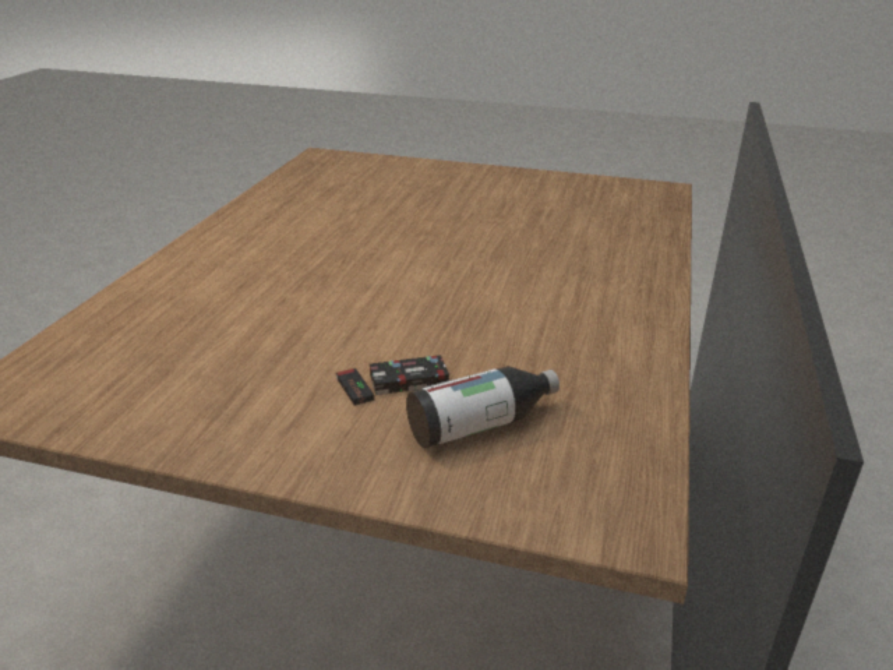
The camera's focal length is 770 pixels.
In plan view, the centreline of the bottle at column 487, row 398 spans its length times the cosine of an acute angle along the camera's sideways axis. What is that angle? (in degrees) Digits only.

26

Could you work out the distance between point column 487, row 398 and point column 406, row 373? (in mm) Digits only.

152

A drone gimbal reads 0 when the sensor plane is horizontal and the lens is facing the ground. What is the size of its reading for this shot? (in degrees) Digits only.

59

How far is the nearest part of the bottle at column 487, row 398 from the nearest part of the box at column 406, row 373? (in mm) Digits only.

58

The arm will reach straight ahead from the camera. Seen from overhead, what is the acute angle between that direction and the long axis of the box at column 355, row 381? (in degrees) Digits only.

26

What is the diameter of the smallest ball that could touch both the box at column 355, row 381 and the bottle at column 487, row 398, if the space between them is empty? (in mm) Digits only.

73

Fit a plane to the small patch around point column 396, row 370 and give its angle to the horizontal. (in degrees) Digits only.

0

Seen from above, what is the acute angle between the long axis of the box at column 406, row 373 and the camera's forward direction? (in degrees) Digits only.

76

